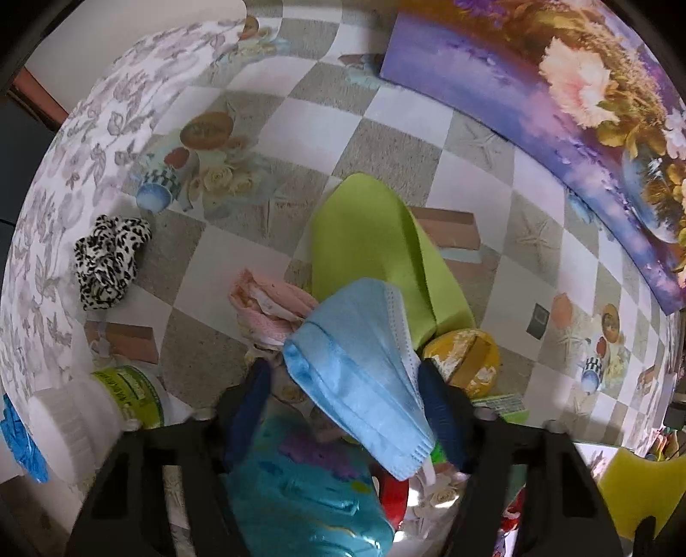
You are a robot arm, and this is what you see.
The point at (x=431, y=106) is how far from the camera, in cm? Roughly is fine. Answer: It's about 17 centimetres away.
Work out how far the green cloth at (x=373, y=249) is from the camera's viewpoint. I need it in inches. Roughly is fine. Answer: The camera is 6 inches from the green cloth at (x=373, y=249).
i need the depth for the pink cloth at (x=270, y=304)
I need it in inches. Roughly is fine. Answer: Depth: 5 inches.
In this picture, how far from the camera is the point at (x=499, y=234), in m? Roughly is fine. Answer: About 0.17 metres from the camera.
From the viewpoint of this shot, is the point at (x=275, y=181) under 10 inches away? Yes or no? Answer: Yes
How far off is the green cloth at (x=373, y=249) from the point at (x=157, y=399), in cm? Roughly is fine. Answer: My estimate is 17 centimetres.
